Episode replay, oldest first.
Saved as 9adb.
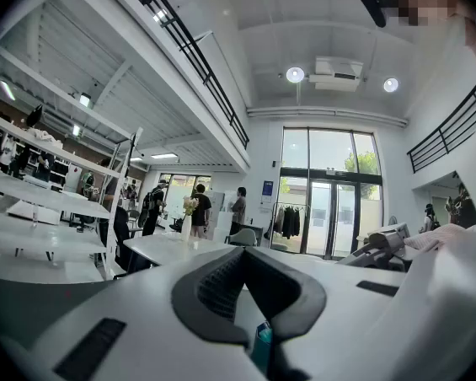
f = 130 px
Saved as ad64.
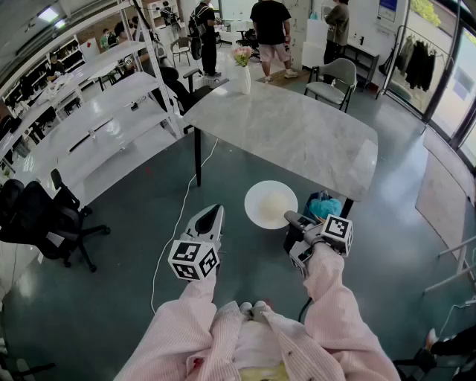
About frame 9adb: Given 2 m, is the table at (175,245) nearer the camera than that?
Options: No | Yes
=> Yes
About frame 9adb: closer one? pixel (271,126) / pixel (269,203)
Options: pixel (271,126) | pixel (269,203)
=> pixel (269,203)
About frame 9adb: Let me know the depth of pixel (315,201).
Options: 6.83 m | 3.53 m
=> 3.53 m
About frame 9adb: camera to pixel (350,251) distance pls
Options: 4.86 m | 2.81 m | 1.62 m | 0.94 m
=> 2.81 m
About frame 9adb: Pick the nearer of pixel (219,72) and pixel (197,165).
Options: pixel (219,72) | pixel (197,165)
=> pixel (219,72)
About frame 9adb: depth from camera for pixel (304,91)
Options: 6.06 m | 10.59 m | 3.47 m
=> 3.47 m
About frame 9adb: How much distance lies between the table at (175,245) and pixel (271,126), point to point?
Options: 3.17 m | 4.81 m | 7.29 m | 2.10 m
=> 4.81 m
